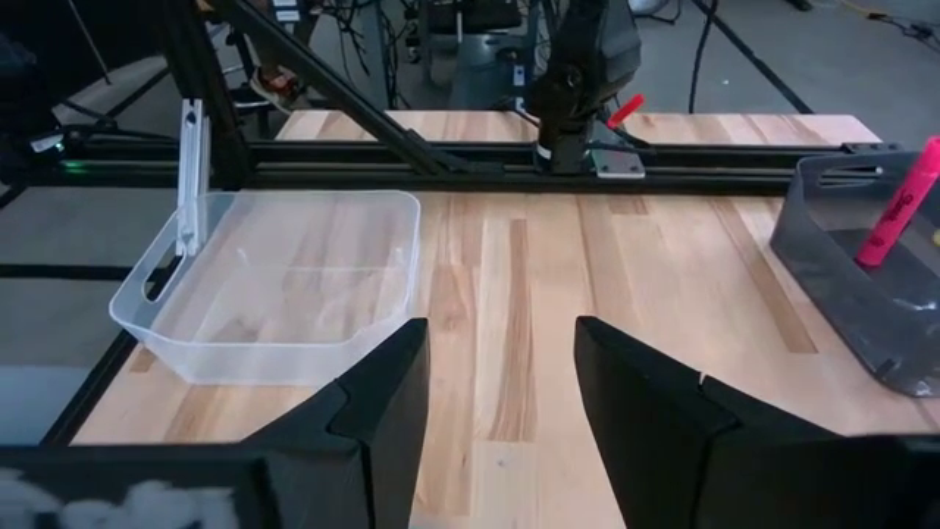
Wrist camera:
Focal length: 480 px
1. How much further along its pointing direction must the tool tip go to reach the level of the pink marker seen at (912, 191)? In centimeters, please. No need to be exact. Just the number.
28
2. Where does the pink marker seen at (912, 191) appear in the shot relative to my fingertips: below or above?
above
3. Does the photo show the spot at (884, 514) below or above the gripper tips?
below
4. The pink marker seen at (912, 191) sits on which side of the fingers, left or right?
right
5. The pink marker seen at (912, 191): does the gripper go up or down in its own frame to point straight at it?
down
